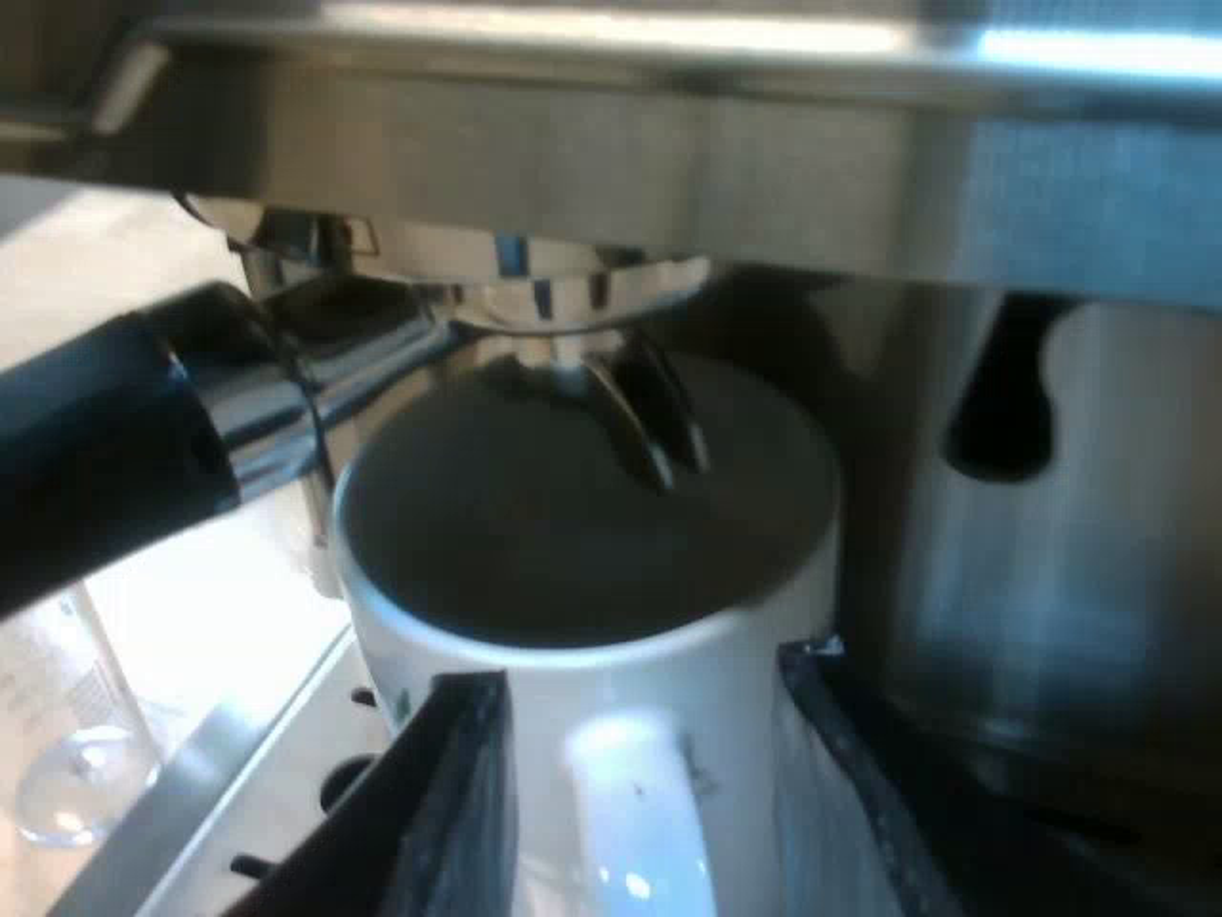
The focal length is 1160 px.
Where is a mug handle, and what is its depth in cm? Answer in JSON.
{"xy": [642, 839], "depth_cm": 15.2}
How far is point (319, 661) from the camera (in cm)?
29.1
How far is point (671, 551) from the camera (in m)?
0.176
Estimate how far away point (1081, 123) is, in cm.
7.2
